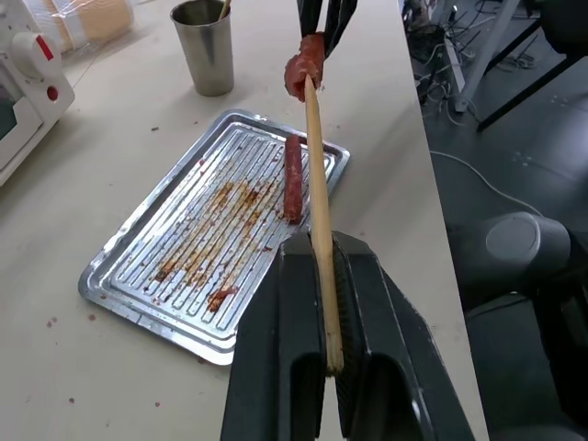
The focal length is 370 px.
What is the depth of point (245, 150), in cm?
35.9
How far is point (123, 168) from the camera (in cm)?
36.1
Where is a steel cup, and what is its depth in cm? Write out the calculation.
Position in the image: (204, 46)
Endpoints: (183, 49), (232, 47)
Apparent size = √((232 - 183)² + (49 - 47)²) = 49 px
True size ≈ 5.2 cm
Depth = focal length · true size / apparent size = 370 · 5.2 / 49 = 39.3 cm
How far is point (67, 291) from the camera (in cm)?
28.1
